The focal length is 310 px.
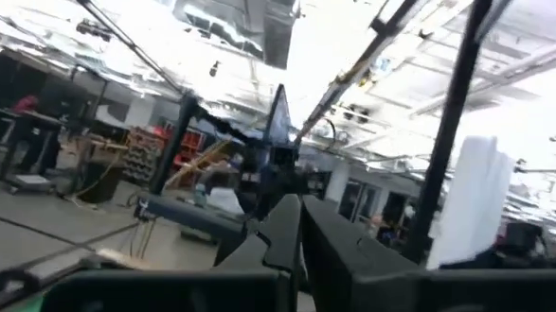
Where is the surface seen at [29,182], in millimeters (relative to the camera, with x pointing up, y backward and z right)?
(-295, -3383, -2808)

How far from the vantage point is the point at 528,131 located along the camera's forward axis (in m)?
3.237

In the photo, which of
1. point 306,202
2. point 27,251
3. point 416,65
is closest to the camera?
point 306,202

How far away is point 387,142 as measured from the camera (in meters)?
4.280

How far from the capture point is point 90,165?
3.724 m

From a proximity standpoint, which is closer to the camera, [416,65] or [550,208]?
[416,65]

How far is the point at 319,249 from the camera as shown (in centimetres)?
7.9

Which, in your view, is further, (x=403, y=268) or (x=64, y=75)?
(x=64, y=75)

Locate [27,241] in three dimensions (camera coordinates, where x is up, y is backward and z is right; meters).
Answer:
(-0.685, -2.392, -1.999)

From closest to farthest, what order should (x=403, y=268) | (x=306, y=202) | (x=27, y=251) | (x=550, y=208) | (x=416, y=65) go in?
(x=403, y=268) < (x=306, y=202) < (x=27, y=251) < (x=416, y=65) < (x=550, y=208)

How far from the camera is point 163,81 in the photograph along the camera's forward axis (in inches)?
180.22

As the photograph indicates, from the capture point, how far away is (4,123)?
11.891 feet

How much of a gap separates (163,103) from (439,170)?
4414mm

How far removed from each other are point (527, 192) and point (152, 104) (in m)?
5.138

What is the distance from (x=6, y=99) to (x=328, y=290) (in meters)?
4.989

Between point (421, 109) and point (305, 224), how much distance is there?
4.048 meters

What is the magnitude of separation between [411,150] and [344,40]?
2.096 m

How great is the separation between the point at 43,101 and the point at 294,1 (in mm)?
3470

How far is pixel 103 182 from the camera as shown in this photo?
374.3 cm

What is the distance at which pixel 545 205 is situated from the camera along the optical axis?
3.734m

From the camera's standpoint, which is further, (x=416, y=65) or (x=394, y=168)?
(x=394, y=168)

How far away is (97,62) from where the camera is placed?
4.294m

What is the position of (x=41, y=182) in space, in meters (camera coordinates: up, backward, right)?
(-0.311, -3.451, -2.730)
